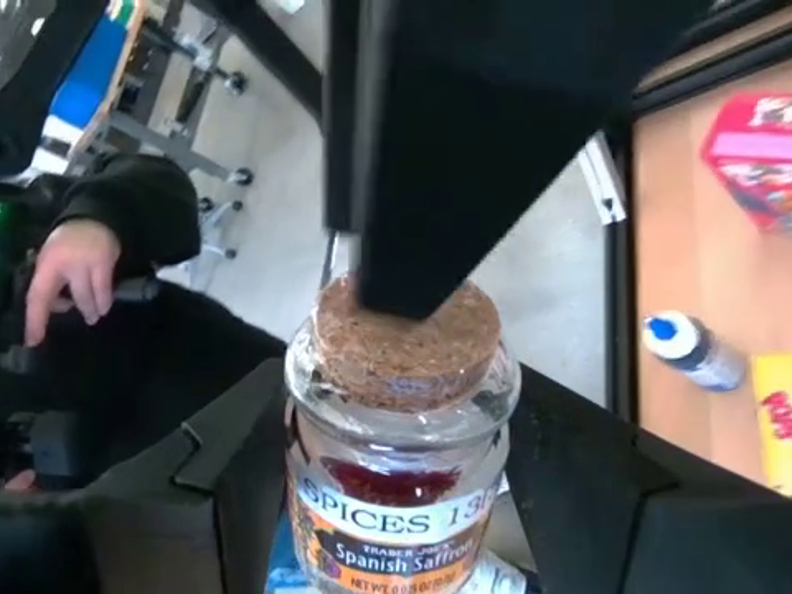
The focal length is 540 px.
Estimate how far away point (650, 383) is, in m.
0.432
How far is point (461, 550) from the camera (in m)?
0.092
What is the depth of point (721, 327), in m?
0.406
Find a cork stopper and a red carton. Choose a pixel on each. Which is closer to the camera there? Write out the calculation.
Cork stopper: pixel (405, 365), depth ≈ 7.8 cm
Red carton: pixel (789, 146), depth ≈ 29.8 cm
Depths: 7.8 < 29.8
Closer: cork stopper
